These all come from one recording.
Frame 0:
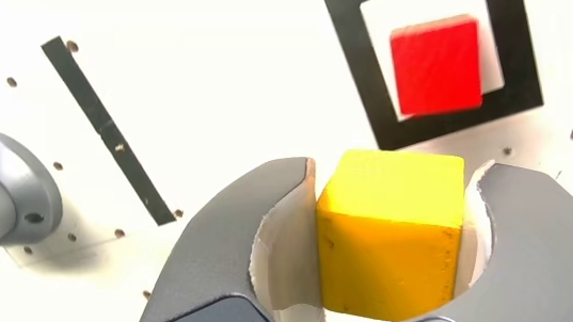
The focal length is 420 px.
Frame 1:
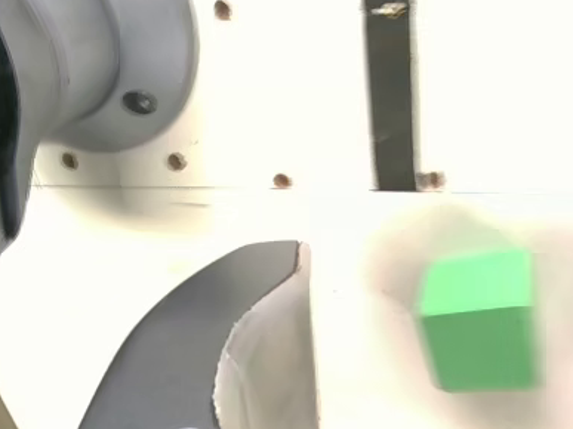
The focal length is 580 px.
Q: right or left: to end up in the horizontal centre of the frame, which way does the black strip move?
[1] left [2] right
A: [1]
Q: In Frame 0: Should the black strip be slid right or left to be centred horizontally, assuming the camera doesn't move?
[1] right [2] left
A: [1]
